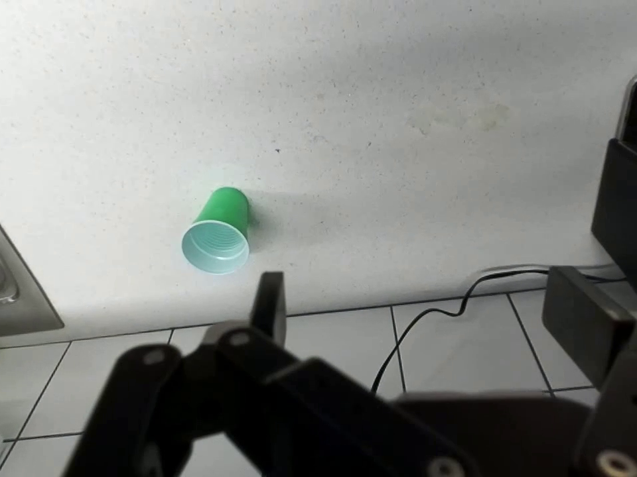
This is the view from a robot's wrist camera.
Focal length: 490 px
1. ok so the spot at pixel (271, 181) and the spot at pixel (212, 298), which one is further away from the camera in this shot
The spot at pixel (212, 298).
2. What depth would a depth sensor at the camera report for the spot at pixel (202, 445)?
69.8 centimeters.
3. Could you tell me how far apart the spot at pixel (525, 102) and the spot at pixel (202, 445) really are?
65.1 centimeters.
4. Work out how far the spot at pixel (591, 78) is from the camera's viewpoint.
61.8 centimeters.
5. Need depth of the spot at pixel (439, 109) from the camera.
64.9 centimeters.
